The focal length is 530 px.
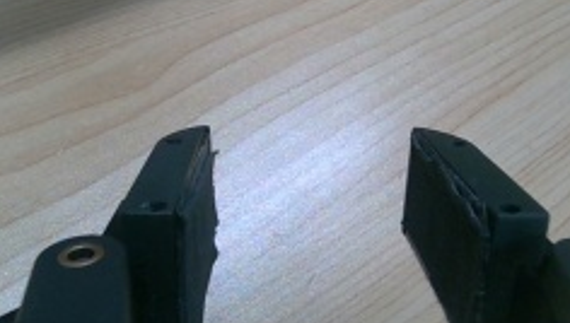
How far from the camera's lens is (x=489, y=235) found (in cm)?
7.8

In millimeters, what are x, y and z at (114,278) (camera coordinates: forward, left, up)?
(69, 23, -16)

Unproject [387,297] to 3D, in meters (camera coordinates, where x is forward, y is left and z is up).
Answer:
(0.151, -0.030, -0.039)

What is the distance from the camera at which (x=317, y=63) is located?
0.191m

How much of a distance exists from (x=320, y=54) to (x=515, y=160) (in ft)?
0.263

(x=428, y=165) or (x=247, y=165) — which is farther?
(x=247, y=165)

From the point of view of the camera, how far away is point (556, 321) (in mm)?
70

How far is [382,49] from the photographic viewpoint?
20.2 centimetres

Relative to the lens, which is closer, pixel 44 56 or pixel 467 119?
pixel 44 56

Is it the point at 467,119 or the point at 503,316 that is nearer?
the point at 503,316

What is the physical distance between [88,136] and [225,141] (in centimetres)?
4.1

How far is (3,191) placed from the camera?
140 millimetres

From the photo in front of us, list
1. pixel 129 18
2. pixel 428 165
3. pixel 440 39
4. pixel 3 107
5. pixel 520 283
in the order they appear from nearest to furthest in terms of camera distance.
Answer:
pixel 520 283, pixel 428 165, pixel 3 107, pixel 129 18, pixel 440 39

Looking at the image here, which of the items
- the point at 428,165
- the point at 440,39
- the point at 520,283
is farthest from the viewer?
the point at 440,39

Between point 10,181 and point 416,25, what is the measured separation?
15.9 cm

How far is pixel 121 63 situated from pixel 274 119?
0.053m

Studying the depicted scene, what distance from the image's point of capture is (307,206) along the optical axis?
0.160m

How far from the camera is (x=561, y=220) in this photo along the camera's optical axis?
7.10 inches

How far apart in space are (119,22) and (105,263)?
0.419 feet

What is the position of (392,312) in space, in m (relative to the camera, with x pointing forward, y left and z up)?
(0.149, -0.031, -0.043)

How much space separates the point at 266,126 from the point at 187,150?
7.4 centimetres

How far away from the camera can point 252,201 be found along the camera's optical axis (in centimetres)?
15.6

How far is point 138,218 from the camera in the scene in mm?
78
